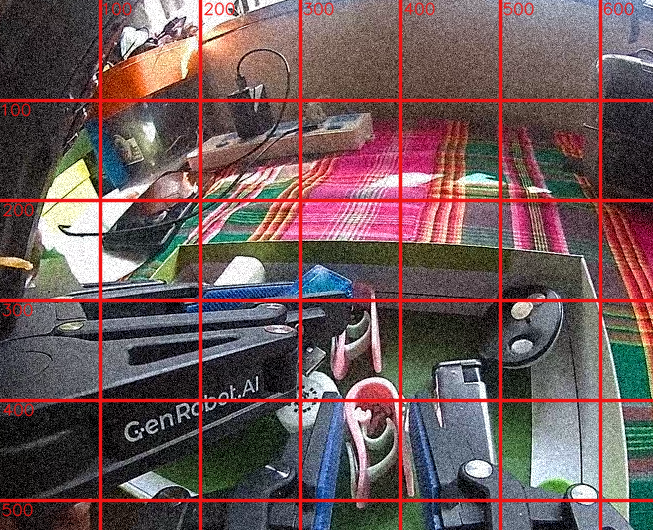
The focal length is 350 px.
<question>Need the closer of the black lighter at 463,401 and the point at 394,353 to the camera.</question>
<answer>The black lighter at 463,401</answer>
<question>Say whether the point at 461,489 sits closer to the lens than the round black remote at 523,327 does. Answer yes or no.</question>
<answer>Yes</answer>
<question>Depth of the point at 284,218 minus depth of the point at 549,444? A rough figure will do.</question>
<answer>About 18 centimeters</answer>
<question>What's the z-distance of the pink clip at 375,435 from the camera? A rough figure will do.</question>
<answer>About 12 centimeters</answer>
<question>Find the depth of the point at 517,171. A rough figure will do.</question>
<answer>About 29 centimeters</answer>
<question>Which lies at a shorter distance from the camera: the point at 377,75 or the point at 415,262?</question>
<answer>The point at 415,262</answer>
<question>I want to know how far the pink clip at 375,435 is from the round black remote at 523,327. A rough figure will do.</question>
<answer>About 8 centimeters</answer>
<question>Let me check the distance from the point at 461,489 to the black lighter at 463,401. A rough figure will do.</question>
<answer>About 6 centimeters</answer>
